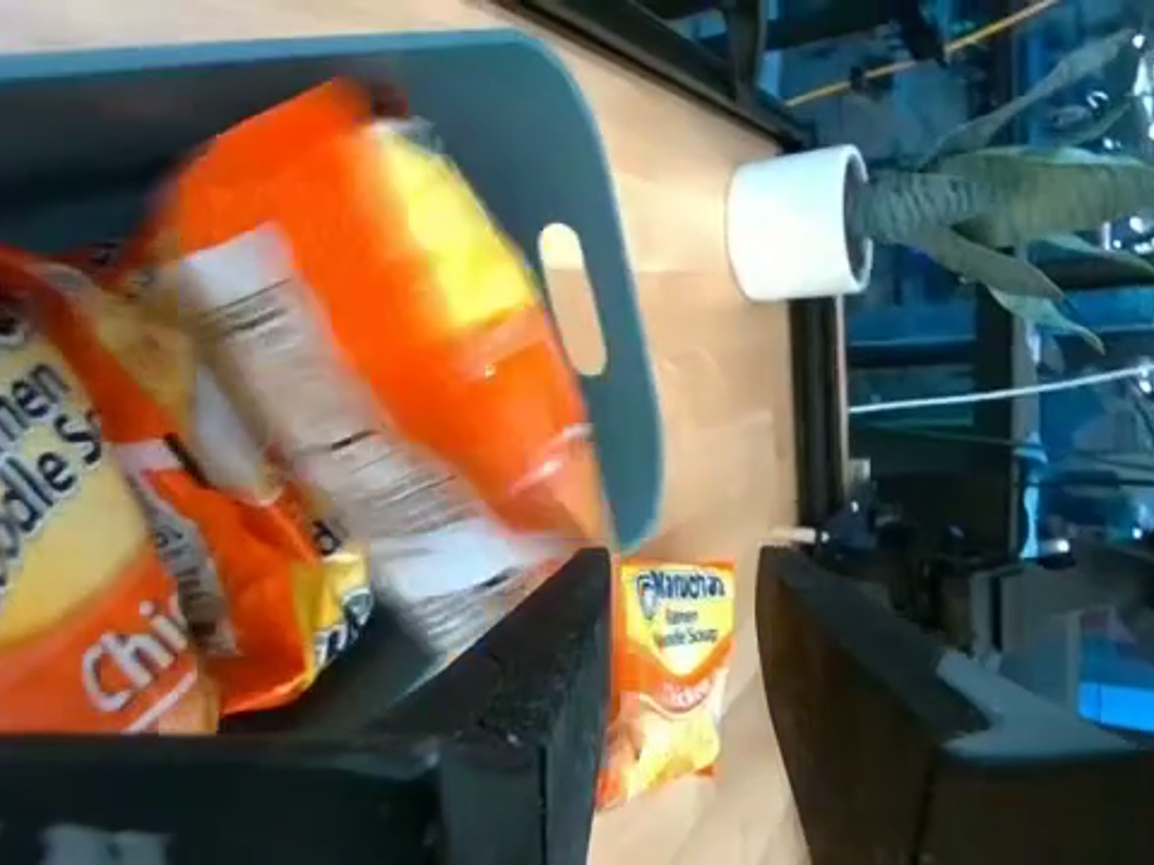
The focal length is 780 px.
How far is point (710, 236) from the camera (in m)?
0.488
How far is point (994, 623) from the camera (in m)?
0.586
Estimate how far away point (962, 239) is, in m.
0.463
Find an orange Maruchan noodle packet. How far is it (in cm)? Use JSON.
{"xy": [674, 604], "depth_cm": 37.0}
